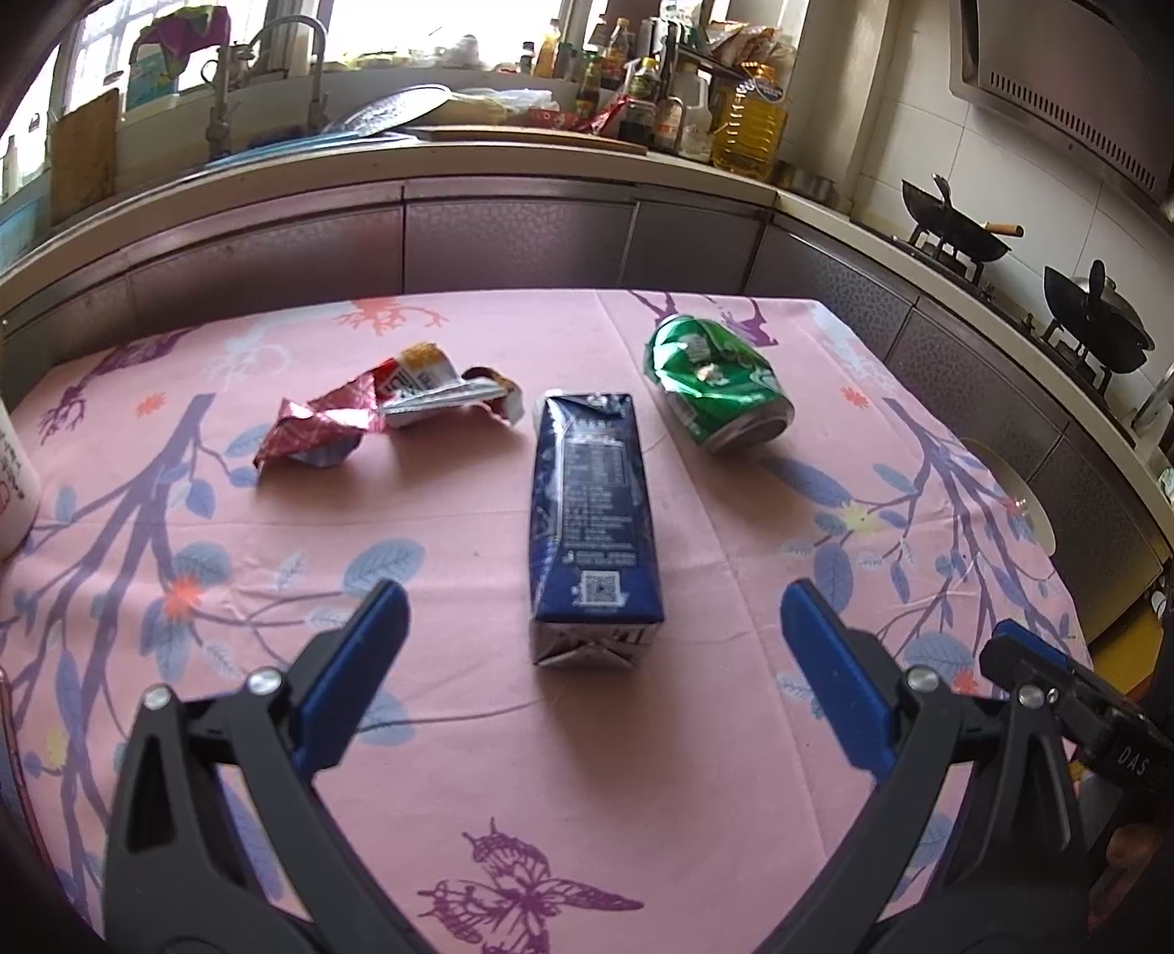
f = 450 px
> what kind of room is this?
a kitchen
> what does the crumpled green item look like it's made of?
thin metal, likely aluminium
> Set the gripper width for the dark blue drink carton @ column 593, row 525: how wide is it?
45 millimeters
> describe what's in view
A gripper is over a table with a pink patterned cloth holding a dark blue carton, a crushed green can and a crumpled wrapper, with a kitchen counter and stove behind.
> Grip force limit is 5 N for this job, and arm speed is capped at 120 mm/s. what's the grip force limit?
The grip force limit is 5 N.
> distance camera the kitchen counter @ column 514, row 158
504 millimeters
